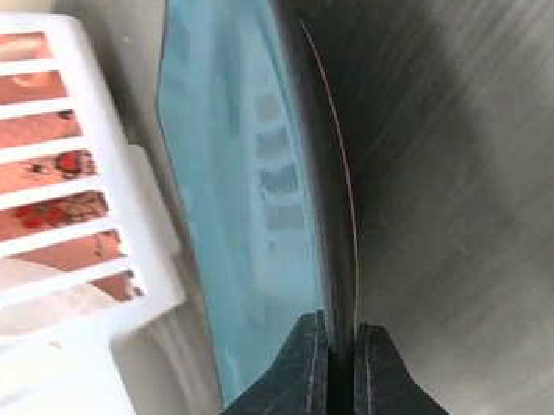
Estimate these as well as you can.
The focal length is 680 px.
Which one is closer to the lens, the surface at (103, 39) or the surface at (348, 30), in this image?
the surface at (348, 30)
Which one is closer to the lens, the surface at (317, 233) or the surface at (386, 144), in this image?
the surface at (317, 233)
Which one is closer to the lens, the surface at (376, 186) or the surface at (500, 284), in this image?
the surface at (500, 284)
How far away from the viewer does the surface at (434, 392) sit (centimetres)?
20.7 cm
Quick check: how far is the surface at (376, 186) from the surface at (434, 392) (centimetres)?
6.8 cm
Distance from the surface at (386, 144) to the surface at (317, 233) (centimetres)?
8.0 cm
